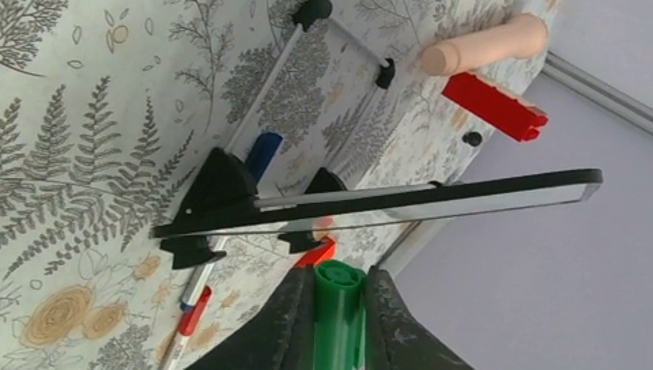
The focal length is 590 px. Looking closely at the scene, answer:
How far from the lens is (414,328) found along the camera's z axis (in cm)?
9.4

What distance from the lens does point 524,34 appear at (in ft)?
1.976

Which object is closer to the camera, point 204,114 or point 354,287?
point 354,287

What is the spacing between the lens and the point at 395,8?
414 mm

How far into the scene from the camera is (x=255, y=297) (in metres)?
0.524

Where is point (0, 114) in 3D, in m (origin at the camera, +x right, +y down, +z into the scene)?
(-0.117, -0.025, 0.213)

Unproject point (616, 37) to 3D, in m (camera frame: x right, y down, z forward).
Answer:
(0.410, -0.208, 0.813)

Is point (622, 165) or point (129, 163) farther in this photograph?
point (622, 165)

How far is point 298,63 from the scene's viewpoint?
13.94 inches

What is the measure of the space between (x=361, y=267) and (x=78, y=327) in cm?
47.4

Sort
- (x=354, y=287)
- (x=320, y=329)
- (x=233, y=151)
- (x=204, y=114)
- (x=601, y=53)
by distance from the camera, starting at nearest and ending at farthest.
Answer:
(x=320, y=329) < (x=354, y=287) < (x=204, y=114) < (x=233, y=151) < (x=601, y=53)

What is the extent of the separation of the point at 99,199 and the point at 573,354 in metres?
0.780

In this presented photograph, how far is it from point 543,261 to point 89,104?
2.629 feet

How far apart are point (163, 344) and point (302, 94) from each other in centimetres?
21.0

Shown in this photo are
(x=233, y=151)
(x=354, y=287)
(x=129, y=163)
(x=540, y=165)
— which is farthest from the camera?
(x=540, y=165)

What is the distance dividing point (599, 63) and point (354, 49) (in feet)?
2.143

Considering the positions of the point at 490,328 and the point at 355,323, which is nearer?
the point at 355,323

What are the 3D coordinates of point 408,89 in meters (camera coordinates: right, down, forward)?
(0.074, -0.086, 0.523)

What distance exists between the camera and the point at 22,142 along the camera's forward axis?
0.227 metres

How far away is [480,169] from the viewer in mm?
961

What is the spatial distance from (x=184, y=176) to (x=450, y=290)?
0.674m

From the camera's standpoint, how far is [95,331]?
34.5cm

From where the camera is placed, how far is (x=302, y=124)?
403 mm
